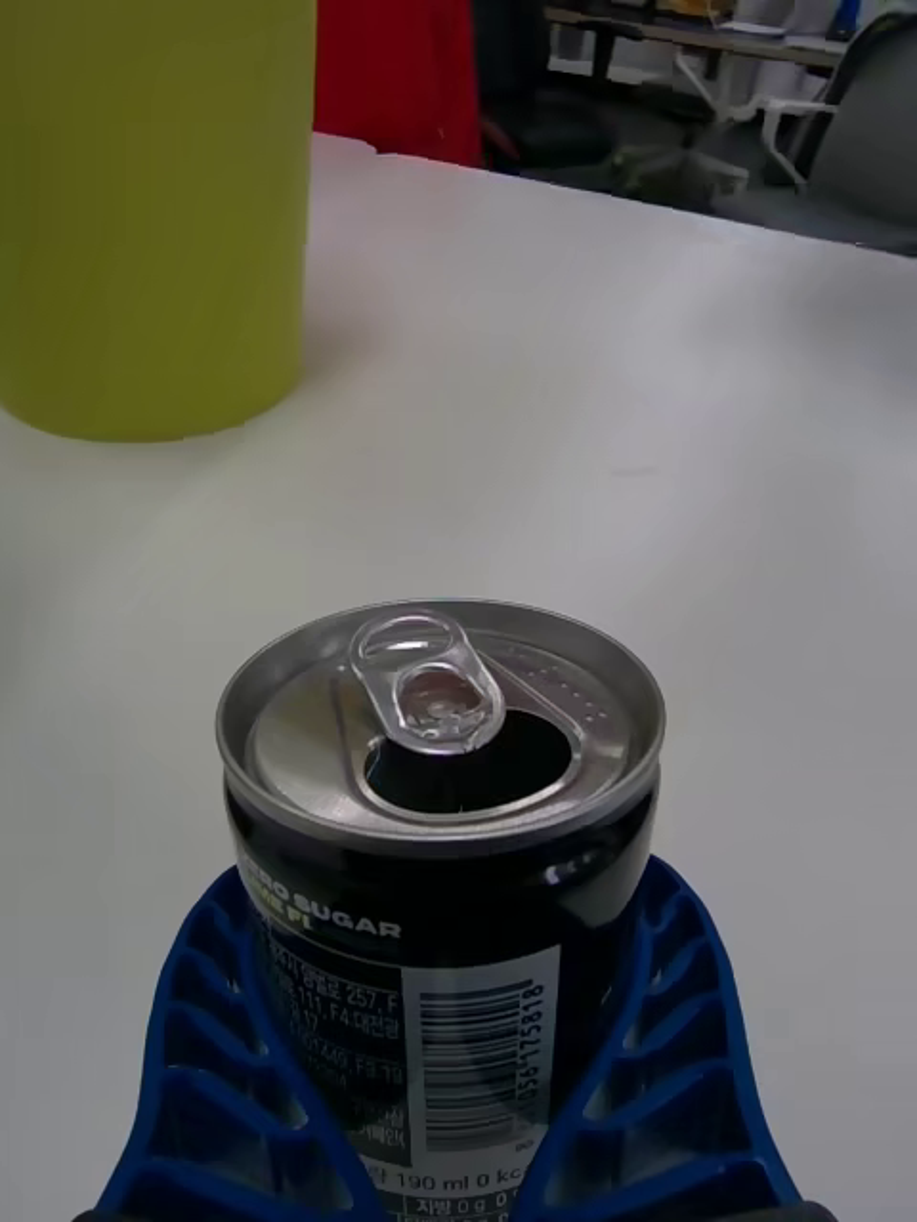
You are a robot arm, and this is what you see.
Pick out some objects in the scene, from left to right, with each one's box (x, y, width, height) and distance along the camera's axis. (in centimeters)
1. yellow-green cup: [0, 0, 315, 439], 27.0 cm
2. red object: [315, 0, 166, 166], 78.2 cm
3. black office chair: [472, 0, 145, 174], 228.6 cm
4. wooden desk: [546, 4, 300, 65], 291.2 cm
5. gray office chair: [714, 17, 203, 239], 194.1 cm

